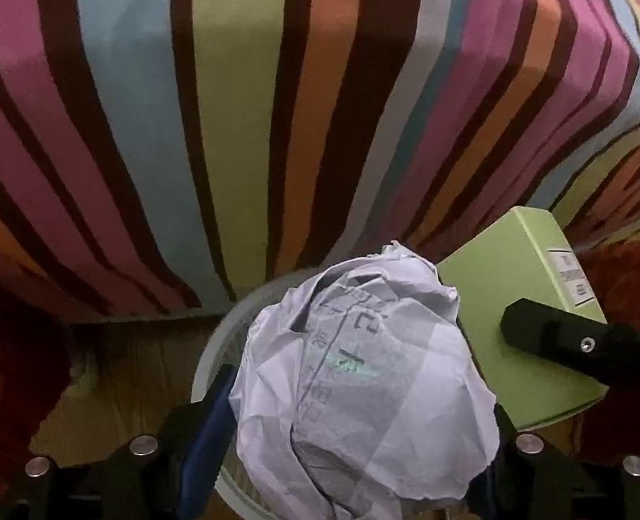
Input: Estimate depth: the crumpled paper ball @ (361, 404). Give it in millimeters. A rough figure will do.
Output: The crumpled paper ball @ (361, 404) sits about 63 mm away.
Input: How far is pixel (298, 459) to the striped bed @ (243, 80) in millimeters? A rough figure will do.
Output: Approximately 124 mm.
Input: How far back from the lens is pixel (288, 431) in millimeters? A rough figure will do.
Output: Pixel (288, 431) sits about 71 mm away.
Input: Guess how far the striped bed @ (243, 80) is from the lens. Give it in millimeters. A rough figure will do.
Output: 129 mm, roughly.
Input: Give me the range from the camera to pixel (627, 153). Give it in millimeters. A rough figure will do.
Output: Somewhere near 214 mm.
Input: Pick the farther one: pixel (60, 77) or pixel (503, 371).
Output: Pixel (503, 371) is deeper.
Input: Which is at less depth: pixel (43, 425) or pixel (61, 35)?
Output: Pixel (61, 35).
